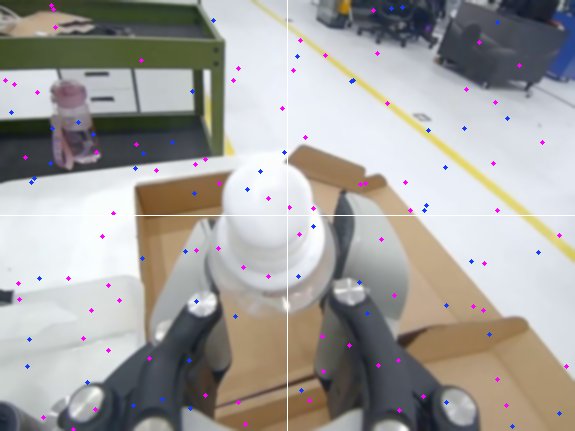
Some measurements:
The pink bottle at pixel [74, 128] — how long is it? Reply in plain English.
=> It's about 9 inches long.
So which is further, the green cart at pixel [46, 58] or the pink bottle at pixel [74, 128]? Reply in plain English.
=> Looks like the pink bottle.
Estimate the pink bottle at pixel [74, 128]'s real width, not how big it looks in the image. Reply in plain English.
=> Somewhere near 4 inches.
